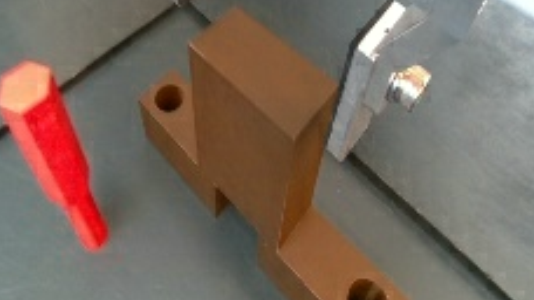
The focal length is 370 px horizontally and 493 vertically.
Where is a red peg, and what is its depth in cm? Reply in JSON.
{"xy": [29, 97], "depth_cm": 14.8}
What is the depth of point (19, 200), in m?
0.239
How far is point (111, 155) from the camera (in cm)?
25.8
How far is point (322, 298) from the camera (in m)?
0.180
